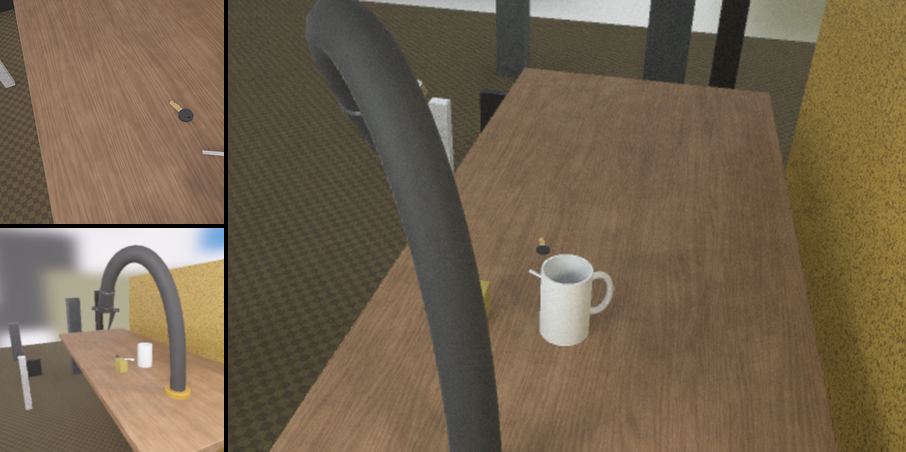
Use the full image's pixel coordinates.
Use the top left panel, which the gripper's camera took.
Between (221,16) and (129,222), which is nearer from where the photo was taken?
(129,222)

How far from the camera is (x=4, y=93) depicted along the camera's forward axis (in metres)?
1.706

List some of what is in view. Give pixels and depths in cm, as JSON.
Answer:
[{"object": "key", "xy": [182, 112], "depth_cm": 38.4}]

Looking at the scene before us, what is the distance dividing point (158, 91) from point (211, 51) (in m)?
0.140

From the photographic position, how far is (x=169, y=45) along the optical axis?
47.9 cm

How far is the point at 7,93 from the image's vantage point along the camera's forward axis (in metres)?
1.698

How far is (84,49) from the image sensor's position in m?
0.504

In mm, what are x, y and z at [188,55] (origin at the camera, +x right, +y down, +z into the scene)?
(145, -108, 458)

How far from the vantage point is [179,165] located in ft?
1.117

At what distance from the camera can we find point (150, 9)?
0.551 meters

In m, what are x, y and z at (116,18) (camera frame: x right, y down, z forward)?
(0.010, -0.209, 0.548)

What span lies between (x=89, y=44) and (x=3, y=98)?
136.1cm

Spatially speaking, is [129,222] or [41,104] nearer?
[129,222]

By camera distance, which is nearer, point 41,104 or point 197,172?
point 197,172

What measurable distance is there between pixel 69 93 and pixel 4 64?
1.642m

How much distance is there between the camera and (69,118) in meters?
0.411

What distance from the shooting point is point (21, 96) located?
1667 mm

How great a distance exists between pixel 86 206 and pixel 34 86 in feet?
0.803
